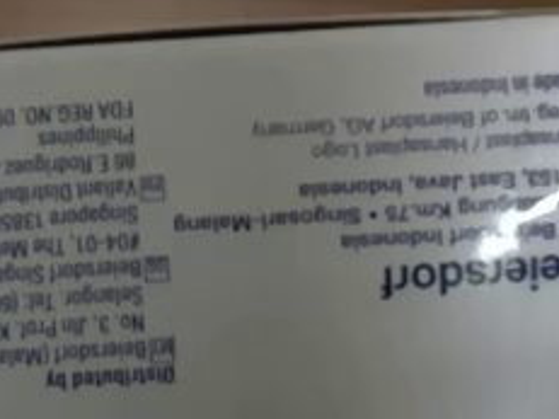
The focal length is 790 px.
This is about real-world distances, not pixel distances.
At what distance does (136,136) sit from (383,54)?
0.019 meters

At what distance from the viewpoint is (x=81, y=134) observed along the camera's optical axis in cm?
5.8

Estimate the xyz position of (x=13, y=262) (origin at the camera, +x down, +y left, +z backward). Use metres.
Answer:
(0.004, 0.019, -0.058)

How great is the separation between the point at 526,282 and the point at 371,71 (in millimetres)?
20

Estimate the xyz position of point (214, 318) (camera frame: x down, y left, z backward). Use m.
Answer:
(0.008, 0.005, -0.059)

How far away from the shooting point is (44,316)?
0.192ft

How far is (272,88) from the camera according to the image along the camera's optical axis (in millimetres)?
58

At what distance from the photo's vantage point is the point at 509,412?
0.194ft

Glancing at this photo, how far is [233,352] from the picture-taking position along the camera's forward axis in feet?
0.193

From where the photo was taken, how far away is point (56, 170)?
0.058m

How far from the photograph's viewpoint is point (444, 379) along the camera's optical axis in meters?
0.059

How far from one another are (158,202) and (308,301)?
0.52 inches

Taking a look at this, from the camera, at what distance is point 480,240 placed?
0.059 m

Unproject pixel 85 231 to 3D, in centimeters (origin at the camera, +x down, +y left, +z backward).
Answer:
(0.2, 1.4, -5.8)

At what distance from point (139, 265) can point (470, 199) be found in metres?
0.025

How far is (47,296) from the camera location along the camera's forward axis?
0.058 metres

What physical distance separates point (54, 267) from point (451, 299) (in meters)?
0.030
